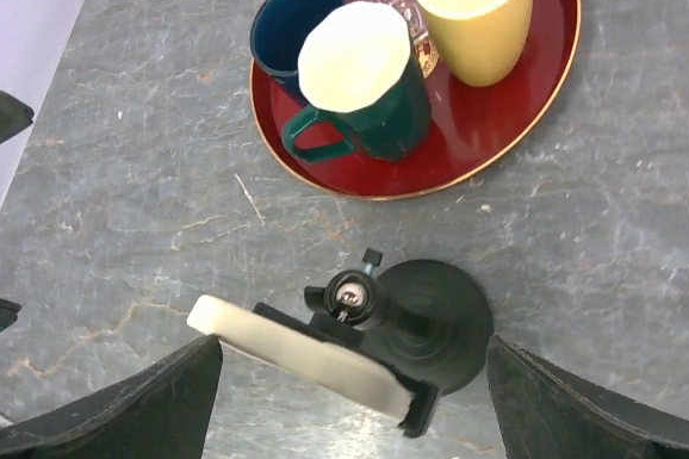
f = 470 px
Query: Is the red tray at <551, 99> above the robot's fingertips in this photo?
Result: yes
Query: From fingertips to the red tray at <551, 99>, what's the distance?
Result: 299 millimetres
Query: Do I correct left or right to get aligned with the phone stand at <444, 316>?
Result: right
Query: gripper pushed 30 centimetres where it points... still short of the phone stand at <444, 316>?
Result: no
